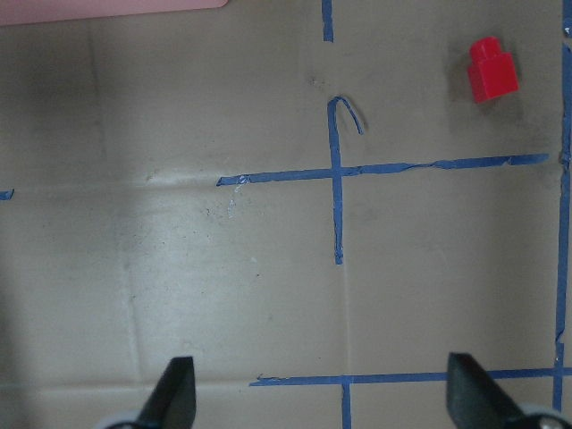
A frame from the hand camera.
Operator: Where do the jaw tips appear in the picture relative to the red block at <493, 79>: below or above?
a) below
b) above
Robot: a
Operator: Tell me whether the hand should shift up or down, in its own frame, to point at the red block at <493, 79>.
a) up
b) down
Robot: a
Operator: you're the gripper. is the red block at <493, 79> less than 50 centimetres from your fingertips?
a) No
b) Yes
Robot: b
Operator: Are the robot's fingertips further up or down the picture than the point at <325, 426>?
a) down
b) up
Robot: b
